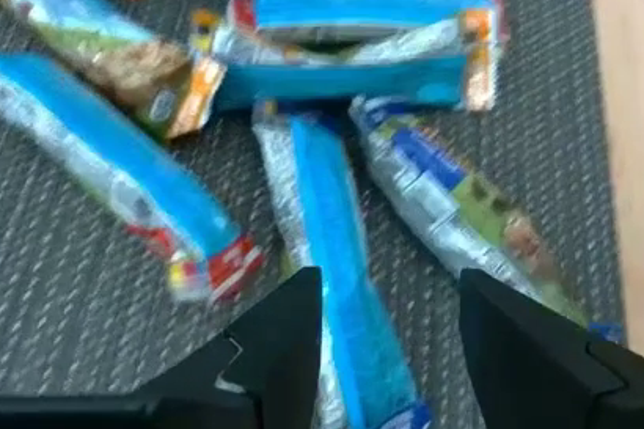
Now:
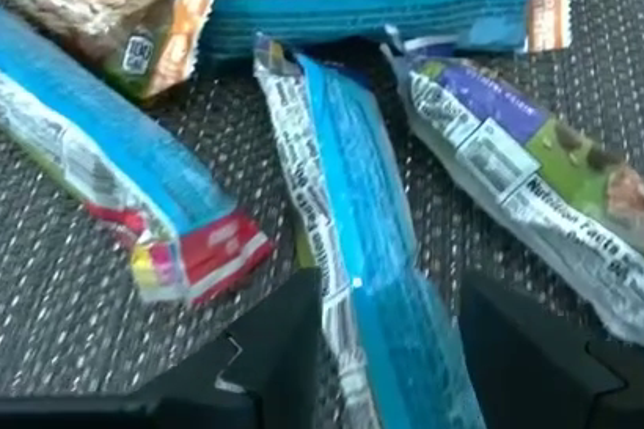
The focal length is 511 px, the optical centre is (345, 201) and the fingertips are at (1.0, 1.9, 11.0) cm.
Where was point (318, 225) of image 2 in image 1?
[297, 246]
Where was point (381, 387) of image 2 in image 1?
[342, 364]
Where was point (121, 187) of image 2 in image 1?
[162, 221]
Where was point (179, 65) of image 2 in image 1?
[195, 118]
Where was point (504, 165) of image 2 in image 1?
[434, 206]
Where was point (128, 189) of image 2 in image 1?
[163, 218]
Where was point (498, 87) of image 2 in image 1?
[434, 148]
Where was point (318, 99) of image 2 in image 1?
[301, 153]
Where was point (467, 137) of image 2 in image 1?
[409, 184]
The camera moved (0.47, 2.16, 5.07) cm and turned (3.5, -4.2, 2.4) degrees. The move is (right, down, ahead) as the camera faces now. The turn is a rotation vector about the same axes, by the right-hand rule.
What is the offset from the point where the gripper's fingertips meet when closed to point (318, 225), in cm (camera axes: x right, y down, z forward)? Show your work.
Same point in image 1: (297, 246)
Lens distortion: small
With the camera's turn undone = (297, 246) rotated by (-3.5, 4.2, -2.4) degrees = (337, 279)
Parallax in y = 279 - 225 = 54 px
Pixels from centre = 279 - 201 = 78 px
Depth = (focal length · move down - pixels from centre · move ahead) / parallax = (511 · 2.16 - 78 · 5.07) / 54 = (1103.76 - 395.46) / 54 = 708.3 / 54 = 13.1 cm
Right of the camera = (x - centre x) · depth / focal length = (318 - 345) · 13.1 / 511 = -0.7 cm
Down from the camera = (y - centre y) · depth / focal length = (225 - 201) · 13.1 / 511 = 0.6 cm
Offset = (right, down, depth) - fingertips = (-0.7, 0.6, 13.1) - (1.0, 1.9, 11.0) = (-1.7, -1.3, 2.1) cm
Between the fingers? no
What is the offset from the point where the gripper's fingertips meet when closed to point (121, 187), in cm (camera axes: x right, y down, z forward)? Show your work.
Same point in image 1: (162, 221)
Lens distortion: small
With the camera's turn undone = (162, 221) rotated by (-3.5, 4.2, -2.4) degrees = (204, 258)
Parallax in x = 204 - 121 = 83 px
Pixels from centre = 204 - 345 = -141 px
Depth = (focal length · move right - pixels from centre · move ahead) / parallax = (511 · 0.47 - (-141) · 5.07) / 83 = (240.17 - (-714.87)) / 83 = 955.04 / 83 = 11.5 cm
Right of the camera = (x - centre x) · depth / focal length = (121 - 345) · 11.5 / 511 = -5.0 cm
Down from the camera = (y - centre y) · depth / focal length = (187 - 201) · 11.5 / 511 = -0.3 cm
Offset = (right, down, depth) - fingertips = (-5.0, -0.3, 11.5) - (1.0, 1.9, 11.0) = (-6.0, -2.2, 0.5) cm
Between the fingers? no
